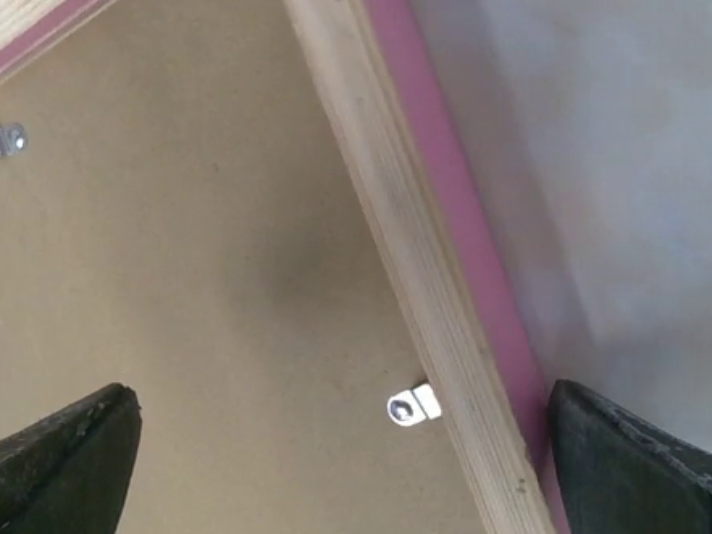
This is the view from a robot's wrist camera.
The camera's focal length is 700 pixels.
Who is nearer to the camera, pixel (341, 312) or pixel (176, 488)?
Answer:
pixel (341, 312)
For this image, is the camera closer to pixel (391, 87) or not, when compared with the hardboard backing at (209, 392)? Yes or no?
Answer:
yes
depth check: pixel (591, 347) vs pixel (209, 170), which is farther
Answer:
pixel (209, 170)
How far is pixel (209, 170) to the hardboard backing at (209, 392) in millimetres? No need to be exact.
Answer:
62 millimetres
Of pixel (260, 476) and pixel (672, 305), which has the smaller depth?
Answer:
pixel (672, 305)
